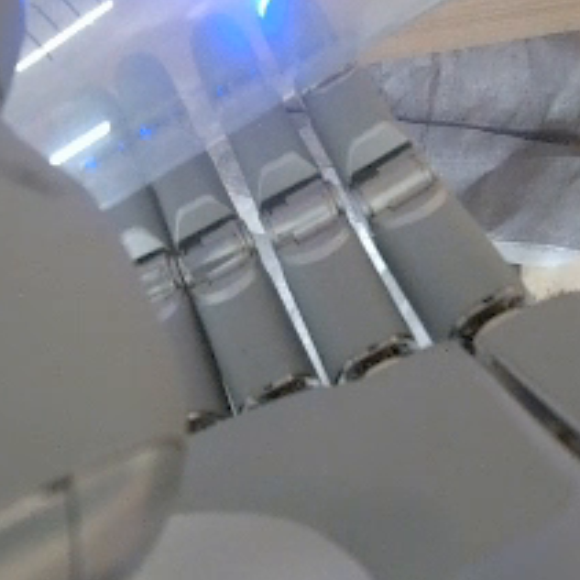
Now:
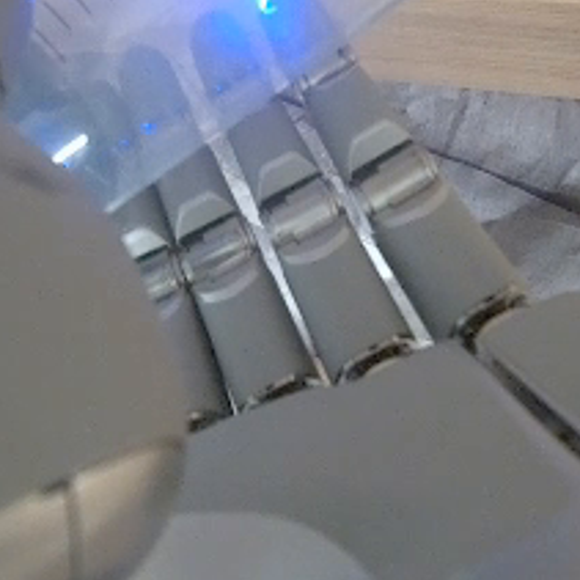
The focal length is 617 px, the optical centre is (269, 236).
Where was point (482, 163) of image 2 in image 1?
[465, 120]
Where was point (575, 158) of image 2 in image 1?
[554, 92]
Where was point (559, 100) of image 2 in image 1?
[527, 40]
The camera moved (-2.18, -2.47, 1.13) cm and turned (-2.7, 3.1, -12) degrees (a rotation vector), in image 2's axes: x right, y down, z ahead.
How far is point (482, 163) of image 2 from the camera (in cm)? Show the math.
In image 1: (465, 120)
Lens distortion: small, but non-square pixels can throw off triangulation
Depth ≈ 51.6 cm
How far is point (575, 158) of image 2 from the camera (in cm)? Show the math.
In image 1: (554, 92)
Lens distortion: small, but non-square pixels can throw off triangulation
Depth ≈ 47.7 cm
